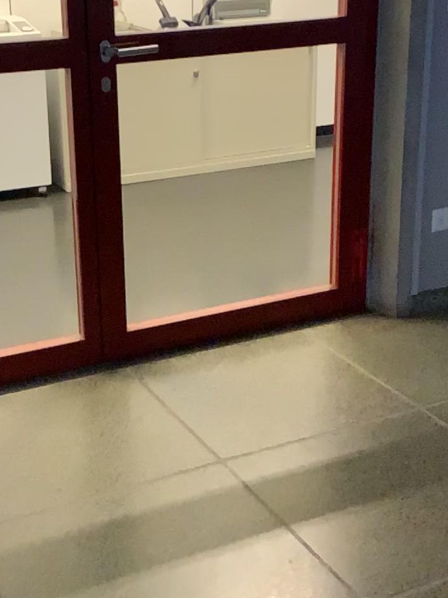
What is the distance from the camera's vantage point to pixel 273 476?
2.81 meters

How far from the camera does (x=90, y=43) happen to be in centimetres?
307

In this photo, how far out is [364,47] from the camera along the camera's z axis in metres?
3.53

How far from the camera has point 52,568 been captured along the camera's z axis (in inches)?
95.2

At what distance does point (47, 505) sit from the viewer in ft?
8.74

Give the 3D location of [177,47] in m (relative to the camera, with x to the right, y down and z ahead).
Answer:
(-0.15, -0.81, 3.24)

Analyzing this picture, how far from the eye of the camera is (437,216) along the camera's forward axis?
383 centimetres

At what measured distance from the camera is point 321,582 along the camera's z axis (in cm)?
238

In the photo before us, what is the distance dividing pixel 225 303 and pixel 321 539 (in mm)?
1280

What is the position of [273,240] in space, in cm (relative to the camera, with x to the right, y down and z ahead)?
(23, -27, 474)

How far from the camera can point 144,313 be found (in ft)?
12.4

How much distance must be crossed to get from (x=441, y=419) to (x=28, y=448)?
123cm

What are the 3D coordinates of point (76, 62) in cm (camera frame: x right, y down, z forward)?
(-45, -73, 308)

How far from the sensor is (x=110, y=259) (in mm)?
3339
